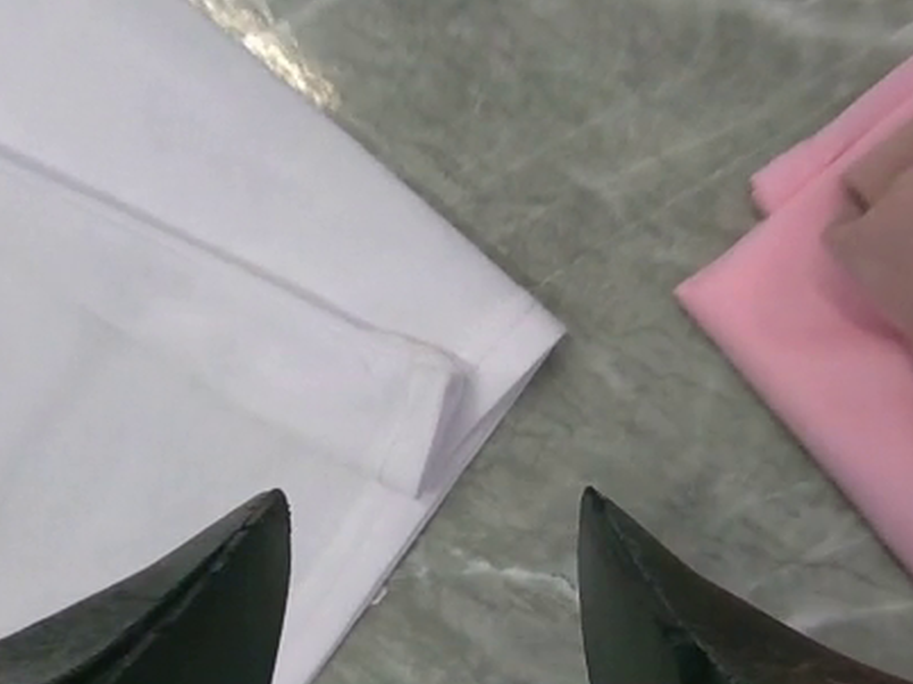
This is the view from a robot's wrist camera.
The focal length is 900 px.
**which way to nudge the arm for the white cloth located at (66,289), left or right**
left

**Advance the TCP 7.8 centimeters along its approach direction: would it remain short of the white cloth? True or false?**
true

